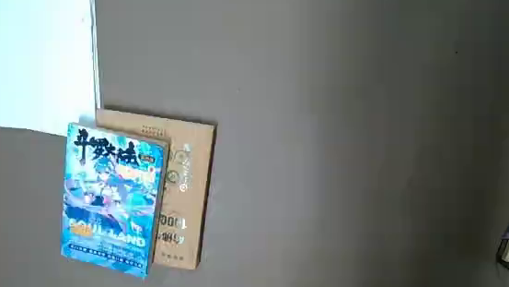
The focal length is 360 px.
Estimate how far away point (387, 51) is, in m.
0.48
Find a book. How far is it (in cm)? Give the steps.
Position in the image: (115, 170)
Endpoints: (64, 194), (159, 208)
Apparent size = sqrt((159 - 64)^2 + (208 - 194)^2) = 96 px
Actual size ≈ 14.8 cm
Depth = focal length * actual size / apparent size = 360 * 14.8 / 96 = 55.5 cm
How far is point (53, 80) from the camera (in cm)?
51.3
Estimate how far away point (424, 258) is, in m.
0.57
